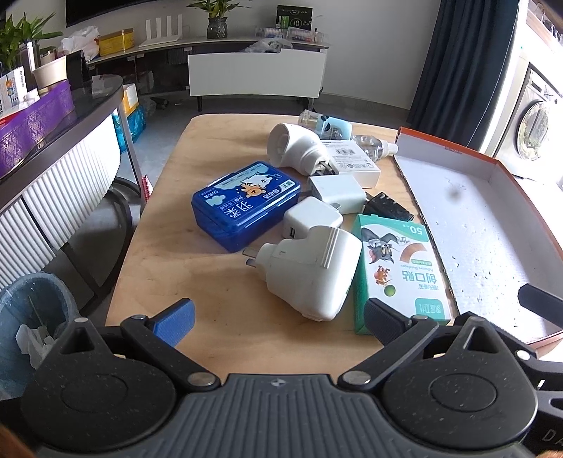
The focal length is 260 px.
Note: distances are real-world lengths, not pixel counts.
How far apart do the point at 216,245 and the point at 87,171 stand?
0.39 metres

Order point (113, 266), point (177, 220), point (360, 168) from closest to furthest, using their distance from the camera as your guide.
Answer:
point (177, 220) < point (360, 168) < point (113, 266)

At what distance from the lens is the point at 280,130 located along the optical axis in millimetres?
270

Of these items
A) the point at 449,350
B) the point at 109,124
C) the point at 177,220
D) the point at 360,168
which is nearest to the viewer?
the point at 449,350

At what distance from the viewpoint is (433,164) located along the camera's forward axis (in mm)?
353

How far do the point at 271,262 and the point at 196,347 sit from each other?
7.5 centimetres

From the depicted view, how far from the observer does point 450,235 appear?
0.813 ft

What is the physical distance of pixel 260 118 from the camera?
401mm

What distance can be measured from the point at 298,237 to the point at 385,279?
7.4 centimetres

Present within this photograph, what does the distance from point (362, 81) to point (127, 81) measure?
4.480ft

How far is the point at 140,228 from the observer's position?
22.4 cm

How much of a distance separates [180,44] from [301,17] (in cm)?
64.1

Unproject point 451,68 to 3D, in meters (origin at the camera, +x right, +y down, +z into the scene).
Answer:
(0.887, -0.892, 0.921)

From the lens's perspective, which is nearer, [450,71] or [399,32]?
[450,71]

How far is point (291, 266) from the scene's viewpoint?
158 mm

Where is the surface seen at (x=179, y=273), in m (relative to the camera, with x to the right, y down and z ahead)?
(-0.078, 0.025, 0.194)

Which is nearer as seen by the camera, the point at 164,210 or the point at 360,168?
the point at 164,210

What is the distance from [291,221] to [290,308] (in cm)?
6.8

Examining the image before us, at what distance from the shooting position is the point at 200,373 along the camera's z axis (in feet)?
0.20

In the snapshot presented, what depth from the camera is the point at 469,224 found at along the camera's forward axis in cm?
26.5

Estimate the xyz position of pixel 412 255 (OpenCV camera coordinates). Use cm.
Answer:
(10.2, 1.2, 18.3)

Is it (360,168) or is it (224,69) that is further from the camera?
(224,69)

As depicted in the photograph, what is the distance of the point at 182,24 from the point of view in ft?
3.27
